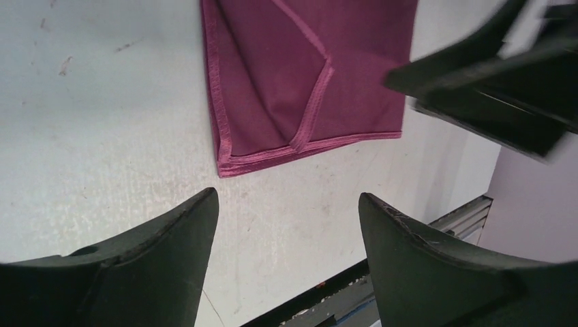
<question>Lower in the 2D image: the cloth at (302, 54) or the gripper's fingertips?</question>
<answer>the gripper's fingertips</answer>
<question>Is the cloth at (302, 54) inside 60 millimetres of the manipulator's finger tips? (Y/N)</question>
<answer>N</answer>
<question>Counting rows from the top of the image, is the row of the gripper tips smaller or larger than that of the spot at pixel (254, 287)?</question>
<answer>smaller</answer>
